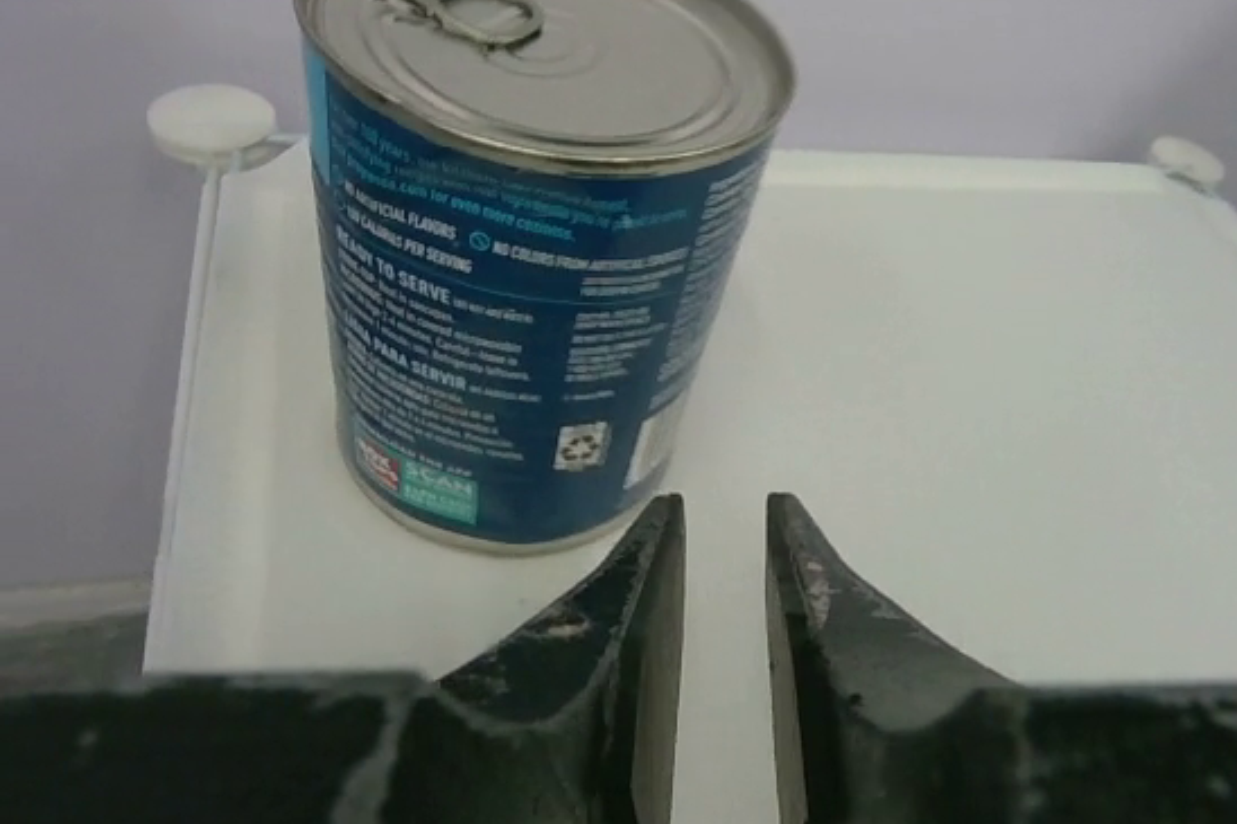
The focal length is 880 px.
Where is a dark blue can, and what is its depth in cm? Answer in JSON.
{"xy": [538, 231], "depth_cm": 13.7}
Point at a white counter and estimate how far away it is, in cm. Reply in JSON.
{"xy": [1039, 378], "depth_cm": 28.6}
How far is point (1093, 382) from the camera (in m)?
0.29
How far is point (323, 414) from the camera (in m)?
0.21
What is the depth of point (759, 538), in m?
0.22
